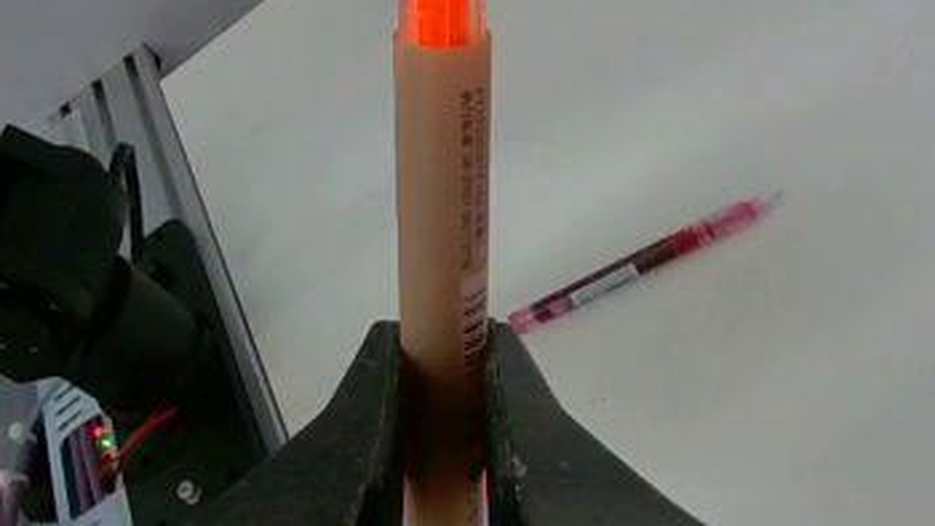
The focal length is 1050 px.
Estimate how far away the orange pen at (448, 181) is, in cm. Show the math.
Actual size ≈ 1.0 cm
Endpoints: (396, 181), (487, 181)
Size in the image = 487 - 396 = 91 px
Depth = focal length * actual size / size in the image = 1050 * 1.0 / 91 = 11.5 cm
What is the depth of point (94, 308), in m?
0.46
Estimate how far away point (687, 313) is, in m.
0.41
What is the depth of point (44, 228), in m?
0.43
